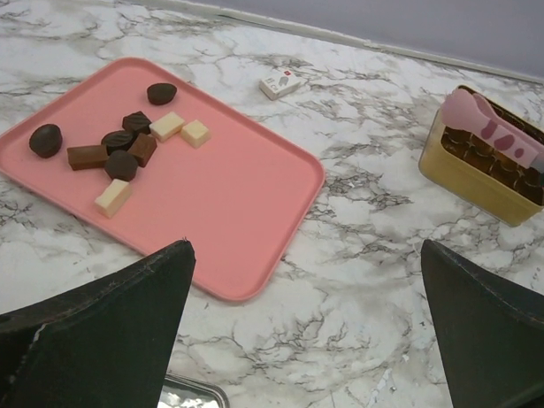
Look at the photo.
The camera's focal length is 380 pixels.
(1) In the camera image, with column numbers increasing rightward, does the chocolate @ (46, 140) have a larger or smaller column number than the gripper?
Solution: Smaller.
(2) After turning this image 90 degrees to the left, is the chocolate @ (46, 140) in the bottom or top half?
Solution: Bottom.
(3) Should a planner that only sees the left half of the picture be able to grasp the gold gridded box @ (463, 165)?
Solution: No.
